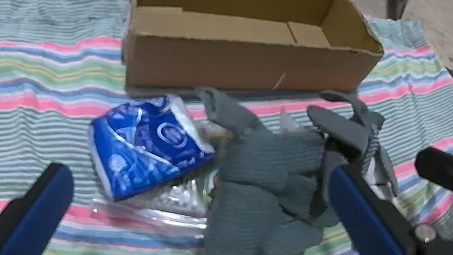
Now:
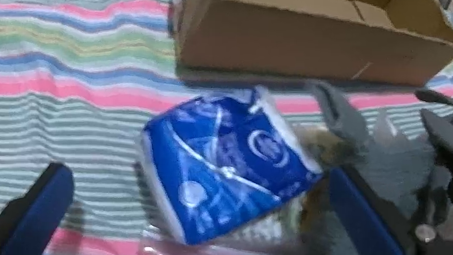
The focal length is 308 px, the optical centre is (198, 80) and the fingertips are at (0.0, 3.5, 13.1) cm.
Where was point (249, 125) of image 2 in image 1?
[159, 119]
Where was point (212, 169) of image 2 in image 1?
[131, 147]
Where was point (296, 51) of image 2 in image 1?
[213, 69]
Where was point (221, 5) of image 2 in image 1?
[144, 39]
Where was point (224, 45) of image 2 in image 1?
[155, 68]
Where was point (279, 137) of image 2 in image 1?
[181, 127]
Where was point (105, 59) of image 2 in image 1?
[73, 82]
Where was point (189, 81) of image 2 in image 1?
[134, 96]
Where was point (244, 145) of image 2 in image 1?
[153, 132]
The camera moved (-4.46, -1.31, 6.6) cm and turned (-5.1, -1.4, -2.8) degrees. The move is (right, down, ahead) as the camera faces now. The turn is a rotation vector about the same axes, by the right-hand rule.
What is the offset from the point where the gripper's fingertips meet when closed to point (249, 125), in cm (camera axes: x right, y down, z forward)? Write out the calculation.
Same point in image 1: (159, 119)
Lens distortion: small
Without the rotation = (159, 119) rotated by (5.1, 1.4, 2.8) degrees = (166, 90)
Disparity in x = 166 − 249 = -83 px
Pixels from centre = 166 − 198 = -32 px
Depth = (focal length × move right − pixels from centre × move ahead) / disparity = (308 × (-4.46) − (-32) × 6.6) / (-83) = (-1373.68 − (-211.2)) / (-83) = -1162.48 / (-83) = 14.0 cm
Right of the camera = (x − centre x) × depth / focal length = (249 − 198) × 14.0 / 308 = 2.3 cm
Down from the camera = (y − centre y) × depth / focal length = (125 − 80) × 14.0 / 308 = 2.0 cm
Offset = (right, down, depth) − fingertips = (2.3, 2.0, 14.0) − (0.0, 3.5, 13.1) = (2.3, -1.5, 0.9) cm
Is that point where the fingertips would close? maybe
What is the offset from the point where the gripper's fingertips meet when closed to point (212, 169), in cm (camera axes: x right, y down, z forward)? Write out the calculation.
Same point in image 1: (131, 147)
Lens distortion: small
Without the rotation = (131, 147) rotated by (5.1, 1.4, 2.8) degrees = (137, 115)
Disparity in x = 137 − 212 = -75 px
Pixels from centre = 137 − 198 = -61 px
Depth = (focal length × move right − pixels from centre × move ahead) / disparity = (308 × (-4.46) − (-61) × 6.6) / (-75) = (-1373.68 − (-402.6)) / (-75) = -971.08 / (-75) = 12.9 cm
Right of the camera = (x − centre x) × depth / focal length = (212 − 198) × 12.9 / 308 = 0.6 cm
Down from the camera = (y − centre y) × depth / focal length = (169 − 80) × 12.9 / 308 = 3.7 cm
Offset = (right, down, depth) − fingertips = (0.6, 3.7, 12.9) − (0.0, 3.5, 13.1) = (0.6, 0.2, -0.2) cm
Is that point where the fingertips would close? yes
